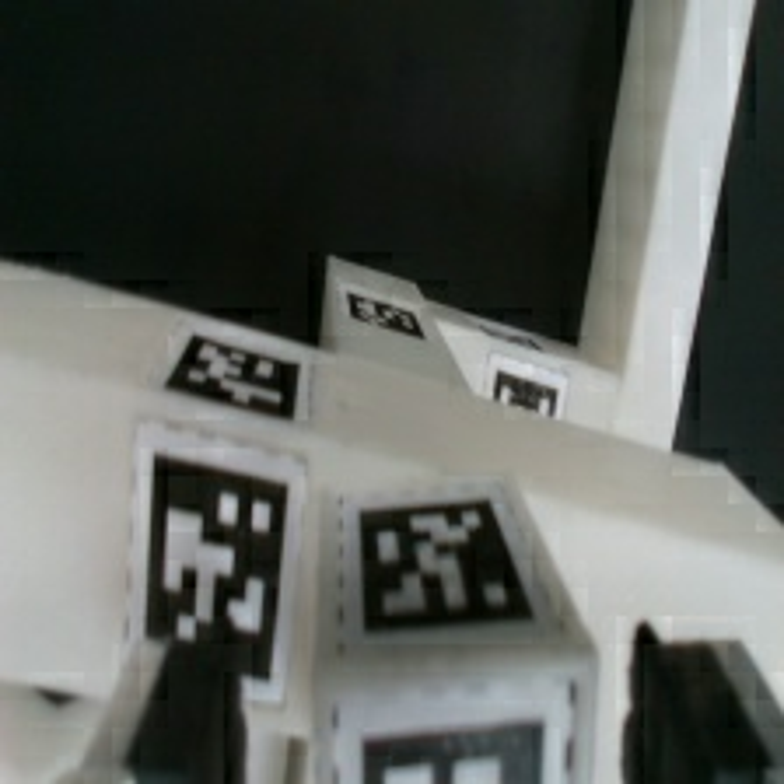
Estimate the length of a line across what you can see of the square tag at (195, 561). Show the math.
True size ≈ 2.5 cm
Endpoints: (134, 556), (291, 571)
Apparent size = √((291 − 134)² + (571 − 556)²) = 158 px
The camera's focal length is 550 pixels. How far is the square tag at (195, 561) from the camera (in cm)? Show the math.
Distance from the camera = focal length × true size ÷ apparent size = 550 × 2.5 ÷ 158 = 8.7 cm
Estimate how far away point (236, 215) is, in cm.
18.0
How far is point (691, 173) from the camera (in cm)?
17.3
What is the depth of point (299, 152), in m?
0.178
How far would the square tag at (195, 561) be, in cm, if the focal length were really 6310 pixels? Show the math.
Distance from the camera = focal length × true size ÷ apparent size = 6310 × 2.5 ÷ 158 = 99.8 cm
